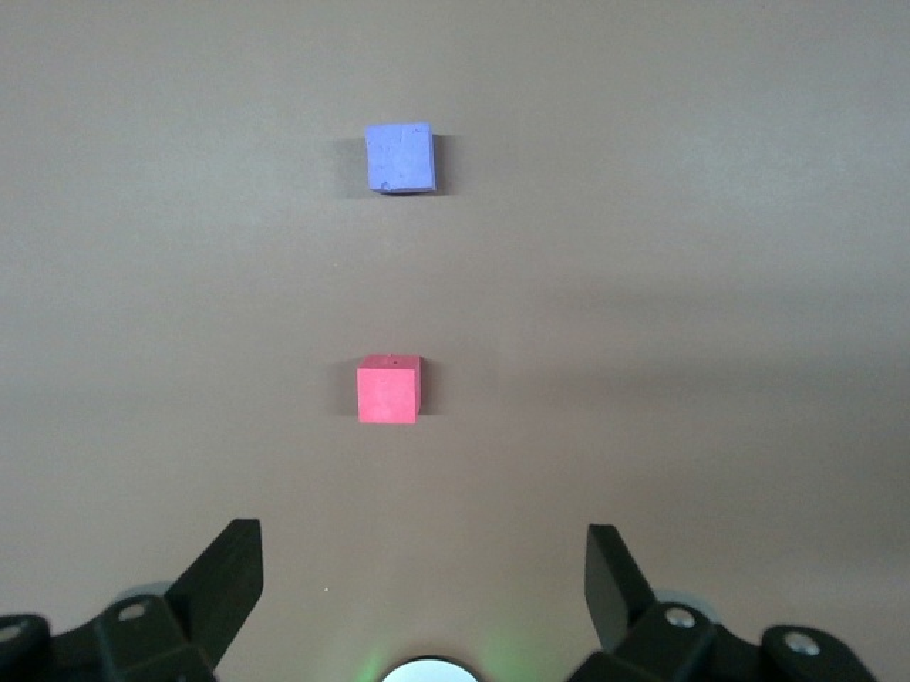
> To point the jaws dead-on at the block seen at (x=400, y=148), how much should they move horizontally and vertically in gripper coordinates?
left: 1.8 inches, up: 8.6 inches
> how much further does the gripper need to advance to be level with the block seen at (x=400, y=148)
approximately 14.8 inches
